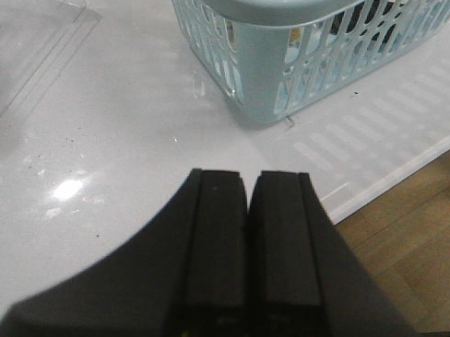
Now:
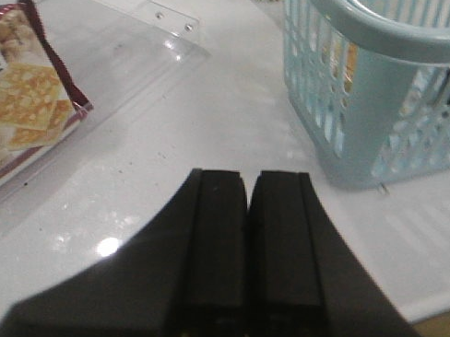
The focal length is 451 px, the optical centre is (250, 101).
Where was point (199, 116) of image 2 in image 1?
[101, 88]
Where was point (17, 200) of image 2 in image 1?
out of view
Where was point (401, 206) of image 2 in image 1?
[308, 133]
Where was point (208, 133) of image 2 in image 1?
[114, 104]
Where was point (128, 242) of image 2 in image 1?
on the gripper
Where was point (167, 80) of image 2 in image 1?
[59, 55]
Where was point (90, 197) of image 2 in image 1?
[7, 199]
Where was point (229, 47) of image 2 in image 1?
[118, 4]
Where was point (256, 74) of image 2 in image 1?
[152, 28]
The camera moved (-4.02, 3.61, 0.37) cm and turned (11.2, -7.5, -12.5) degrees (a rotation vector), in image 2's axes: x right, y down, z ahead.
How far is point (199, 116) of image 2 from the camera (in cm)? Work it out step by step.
Match in image 1: (101, 88)
Lens distortion: small
Corrected for the turn = (101, 88) rotated by (-11.2, 7.5, 12.5) degrees = (160, 150)
Disparity in x = 160 - 199 = -39 px
Pixels from centre = 160 - 250 = -90 px
Depth = (focal length * move right - pixels from centre * move ahead) / disparity = (451 * (-4.02) - (-90) * 0.37) / (-39) = (-1813.02 - (-33.3)) / (-39) = -1779.72 / (-39) = 45.6 cm
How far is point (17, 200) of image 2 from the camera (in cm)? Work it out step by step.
Match in image 1: out of view, so can't triangulate
Depth ~ 38.1 cm
